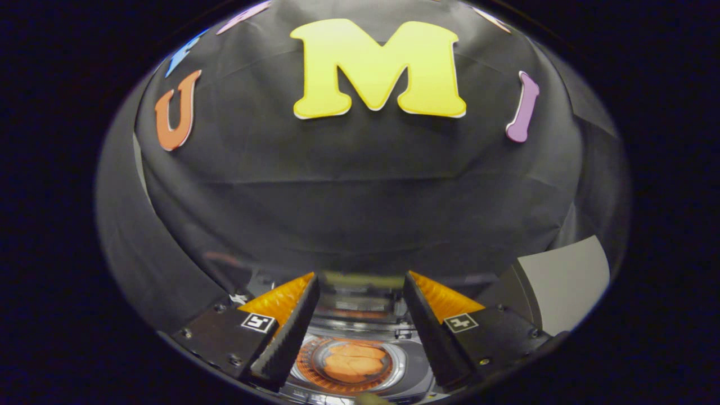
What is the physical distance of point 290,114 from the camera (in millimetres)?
325

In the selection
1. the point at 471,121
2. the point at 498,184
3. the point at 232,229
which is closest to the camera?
the point at 471,121

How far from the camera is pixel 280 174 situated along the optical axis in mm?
416

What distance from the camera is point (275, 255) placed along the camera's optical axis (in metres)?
0.632

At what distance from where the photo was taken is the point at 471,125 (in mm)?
341

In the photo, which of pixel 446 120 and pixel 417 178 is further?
pixel 417 178

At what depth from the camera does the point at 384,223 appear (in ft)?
1.711

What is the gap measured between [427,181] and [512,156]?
0.307m

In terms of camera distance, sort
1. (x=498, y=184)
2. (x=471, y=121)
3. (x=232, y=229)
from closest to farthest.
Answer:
(x=471, y=121) < (x=498, y=184) < (x=232, y=229)

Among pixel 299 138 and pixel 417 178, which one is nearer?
pixel 299 138

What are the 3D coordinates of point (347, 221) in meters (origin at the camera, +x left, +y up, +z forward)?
(0.049, -0.058, 0.516)

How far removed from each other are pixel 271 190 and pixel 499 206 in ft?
2.346

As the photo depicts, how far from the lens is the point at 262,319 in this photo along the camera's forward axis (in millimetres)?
65

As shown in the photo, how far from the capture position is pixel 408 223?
0.524 m

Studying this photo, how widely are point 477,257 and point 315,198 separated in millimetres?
699

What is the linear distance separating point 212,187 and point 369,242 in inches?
22.36

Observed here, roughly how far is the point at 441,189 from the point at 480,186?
132 mm

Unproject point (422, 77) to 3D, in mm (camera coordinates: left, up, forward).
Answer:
(-119, 302, 270)

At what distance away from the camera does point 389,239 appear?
56.7cm

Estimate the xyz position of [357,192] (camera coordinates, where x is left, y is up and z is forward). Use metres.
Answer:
(0.019, 0.033, 0.455)

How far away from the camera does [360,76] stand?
0.891 ft

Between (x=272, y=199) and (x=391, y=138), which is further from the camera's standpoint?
(x=272, y=199)

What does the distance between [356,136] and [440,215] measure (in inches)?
13.77
